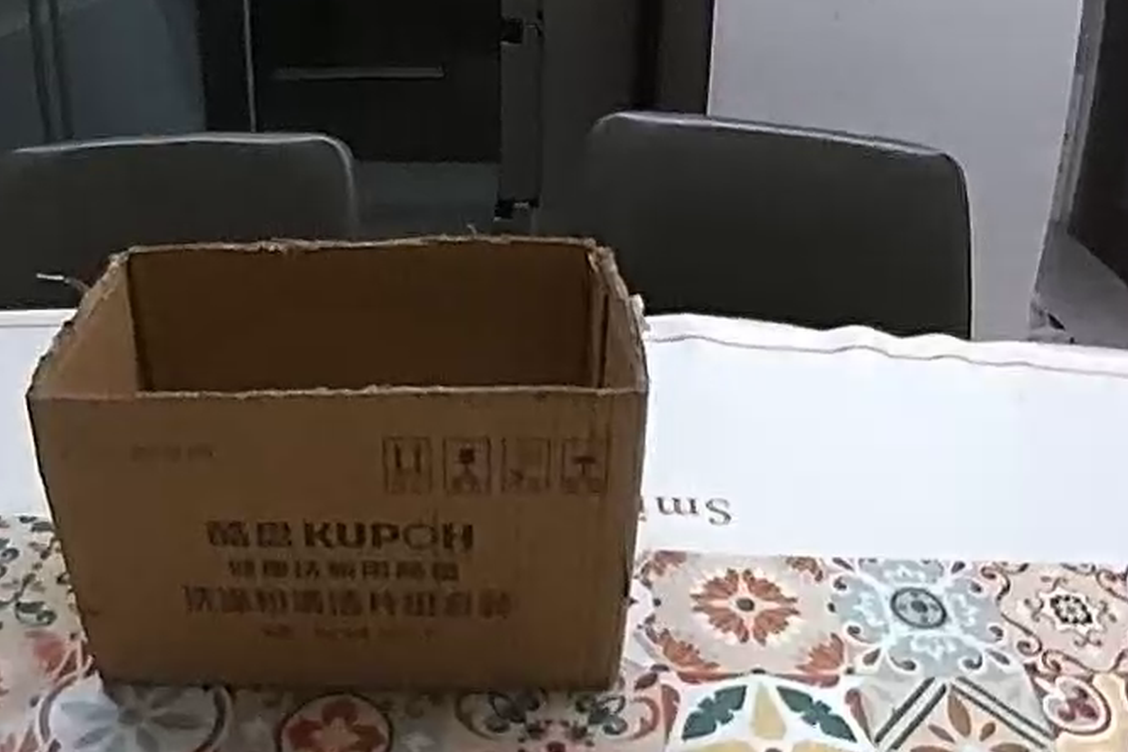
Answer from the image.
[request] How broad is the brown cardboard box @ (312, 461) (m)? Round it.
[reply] 0.23 m
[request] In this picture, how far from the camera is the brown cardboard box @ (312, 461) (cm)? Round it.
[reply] 37 cm
